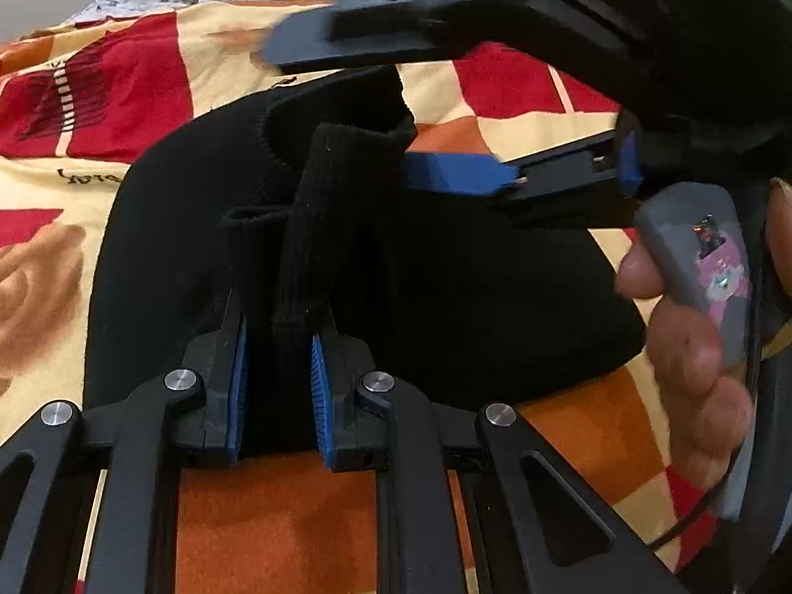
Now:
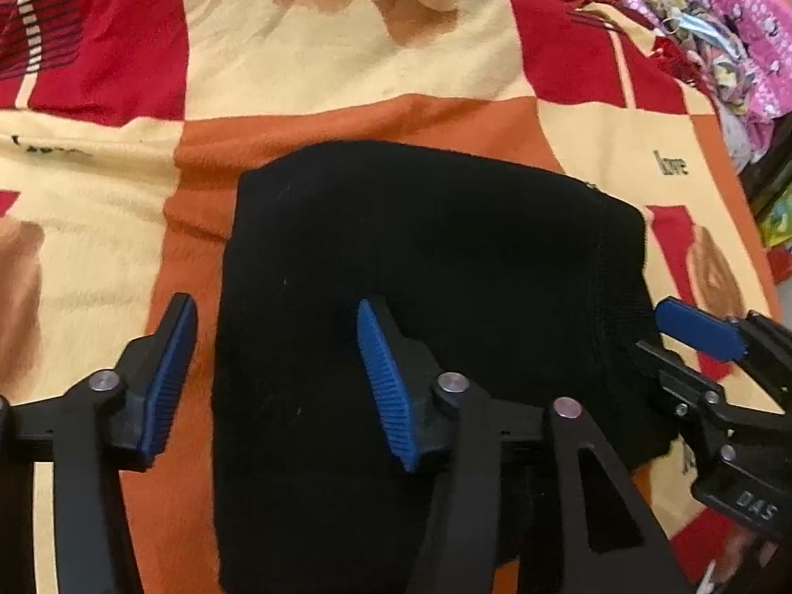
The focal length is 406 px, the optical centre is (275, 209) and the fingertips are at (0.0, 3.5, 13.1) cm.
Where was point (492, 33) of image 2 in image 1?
[431, 72]
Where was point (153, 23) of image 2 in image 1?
[164, 89]
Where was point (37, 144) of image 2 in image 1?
[79, 174]
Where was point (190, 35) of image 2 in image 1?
[194, 97]
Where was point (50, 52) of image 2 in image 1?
[83, 115]
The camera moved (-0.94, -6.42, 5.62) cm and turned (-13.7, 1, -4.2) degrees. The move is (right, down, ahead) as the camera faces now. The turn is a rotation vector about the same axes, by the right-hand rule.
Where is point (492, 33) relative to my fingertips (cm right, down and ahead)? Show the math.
Same point in image 1: (431, 72)
Lens distortion: too large to triangulate
Depth by eye: about 25.1 cm
Right of the camera: about 16.2 cm
Down from the camera: about -13.1 cm
From the fingertips = (right, down, depth) - fingertips = (16.2, -13.1, 25.1) - (0.0, 3.5, 13.1) = (16.2, -16.6, 12.0) cm
Between the fingers? no
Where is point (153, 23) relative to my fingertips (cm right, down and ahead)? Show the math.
Same point in image 1: (164, 89)
Lens distortion: too large to triangulate
Depth by eye: about 25.2 cm
Right of the camera: about -8.5 cm
Down from the camera: about -12.9 cm
From the fingertips = (right, down, depth) - fingertips = (-8.5, -12.9, 25.2) - (0.0, 3.5, 13.1) = (-8.5, -16.4, 12.1) cm
Between the fingers? no
